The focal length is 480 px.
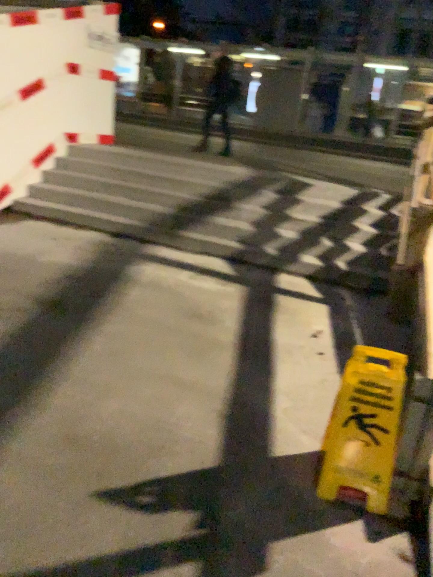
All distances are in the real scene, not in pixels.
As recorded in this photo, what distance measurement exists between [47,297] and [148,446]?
192 centimetres

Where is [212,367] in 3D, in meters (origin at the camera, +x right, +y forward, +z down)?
(-0.02, 2.98, 0.52)

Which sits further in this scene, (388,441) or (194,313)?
(194,313)

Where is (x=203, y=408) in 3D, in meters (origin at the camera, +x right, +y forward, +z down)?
(-0.07, 2.53, 0.66)

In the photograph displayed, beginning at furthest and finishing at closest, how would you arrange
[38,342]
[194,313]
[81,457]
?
[194,313], [38,342], [81,457]

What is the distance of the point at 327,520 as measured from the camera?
1.88m

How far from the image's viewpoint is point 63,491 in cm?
186

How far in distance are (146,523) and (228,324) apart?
6.59 ft

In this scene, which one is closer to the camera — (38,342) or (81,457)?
(81,457)

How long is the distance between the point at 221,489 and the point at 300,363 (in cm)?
137

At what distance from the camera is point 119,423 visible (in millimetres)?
2297

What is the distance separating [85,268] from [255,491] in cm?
303

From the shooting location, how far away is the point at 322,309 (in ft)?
13.9

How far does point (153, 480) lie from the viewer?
1.96 m

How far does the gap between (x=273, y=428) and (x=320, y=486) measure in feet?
1.60

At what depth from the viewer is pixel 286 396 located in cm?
275

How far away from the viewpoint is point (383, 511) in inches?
77.0

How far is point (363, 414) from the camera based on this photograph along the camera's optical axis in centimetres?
200

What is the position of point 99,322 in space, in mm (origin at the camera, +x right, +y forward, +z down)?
(-811, 3375, 280)

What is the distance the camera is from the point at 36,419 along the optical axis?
2.25 metres

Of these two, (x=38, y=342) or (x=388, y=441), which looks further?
(x=38, y=342)

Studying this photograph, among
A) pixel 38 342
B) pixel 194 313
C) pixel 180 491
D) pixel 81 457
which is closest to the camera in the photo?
pixel 180 491

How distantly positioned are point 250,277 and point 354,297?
1.03m
